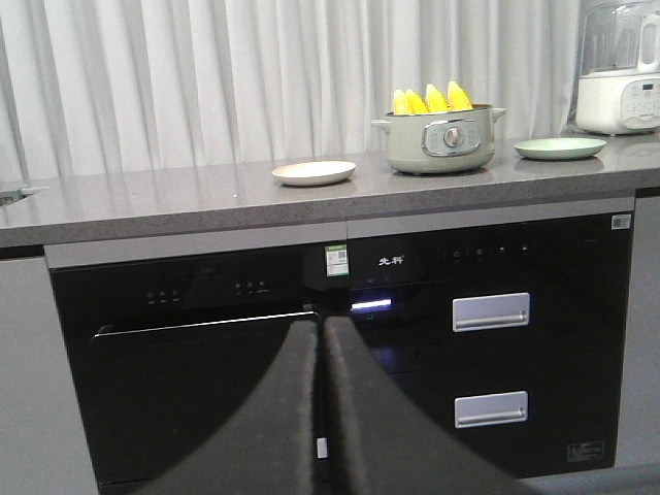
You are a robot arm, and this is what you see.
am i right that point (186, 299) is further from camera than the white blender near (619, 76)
no
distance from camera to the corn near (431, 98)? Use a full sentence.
The distance between the lens and the corn near (431, 98) is 1.237 metres.
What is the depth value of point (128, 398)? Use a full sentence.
From the lens, point (128, 398) is about 1.071 metres away.
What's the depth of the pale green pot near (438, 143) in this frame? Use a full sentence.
The distance from the camera to the pale green pot near (438, 143) is 1.060 metres.
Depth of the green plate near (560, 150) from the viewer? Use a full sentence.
From where the picture was taken, the green plate near (560, 150) is about 1.132 metres away.
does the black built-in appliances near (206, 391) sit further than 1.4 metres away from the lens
no
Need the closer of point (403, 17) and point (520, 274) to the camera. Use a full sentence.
Looking at point (403, 17) and point (520, 274), the camera sits closer to point (520, 274).
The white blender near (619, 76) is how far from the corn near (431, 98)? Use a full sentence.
Measured point to point, the corn near (431, 98) and the white blender near (619, 76) are 0.573 metres apart.
